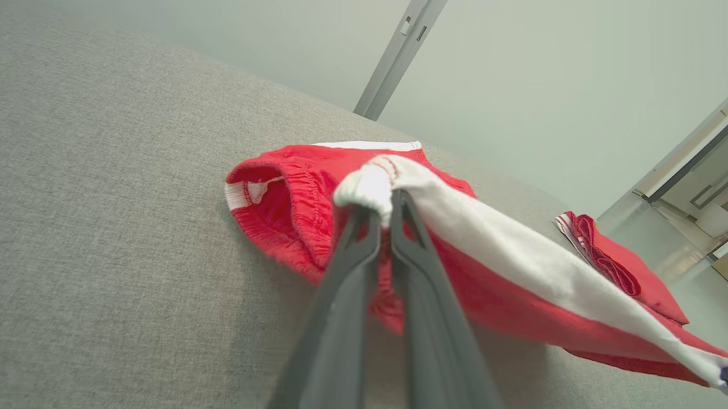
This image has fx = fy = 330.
Given the point at [117, 140] and the point at [721, 257], the farther one from the lens is the point at [721, 257].
Of the point at [262, 302] and the point at [173, 0], the more remote from the camera is the point at [173, 0].
The camera sees the point at [243, 332] at a depth of 18.5 cm.
